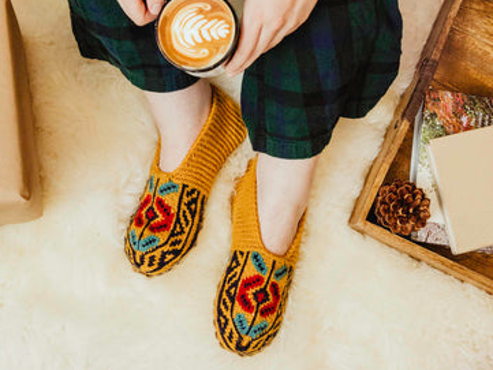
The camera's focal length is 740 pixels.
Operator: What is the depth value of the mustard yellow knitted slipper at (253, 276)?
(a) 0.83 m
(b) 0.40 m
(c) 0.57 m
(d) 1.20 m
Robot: (a)
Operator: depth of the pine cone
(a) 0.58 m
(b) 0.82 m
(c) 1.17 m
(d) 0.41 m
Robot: (b)
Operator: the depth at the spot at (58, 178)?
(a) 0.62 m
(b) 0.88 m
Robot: (b)
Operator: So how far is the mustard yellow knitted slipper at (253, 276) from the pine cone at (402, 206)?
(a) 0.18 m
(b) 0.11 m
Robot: (a)
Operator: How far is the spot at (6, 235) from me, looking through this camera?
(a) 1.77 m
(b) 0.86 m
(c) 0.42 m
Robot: (b)
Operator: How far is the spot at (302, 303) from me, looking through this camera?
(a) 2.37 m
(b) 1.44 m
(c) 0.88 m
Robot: (c)
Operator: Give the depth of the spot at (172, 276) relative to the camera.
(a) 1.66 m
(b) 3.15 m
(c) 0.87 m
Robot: (c)
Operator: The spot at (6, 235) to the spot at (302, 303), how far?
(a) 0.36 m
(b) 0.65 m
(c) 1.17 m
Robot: (a)
